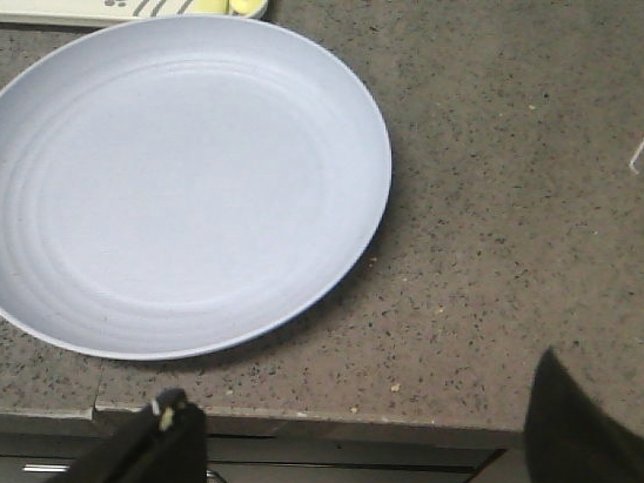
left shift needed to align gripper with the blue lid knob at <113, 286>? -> not in this picture
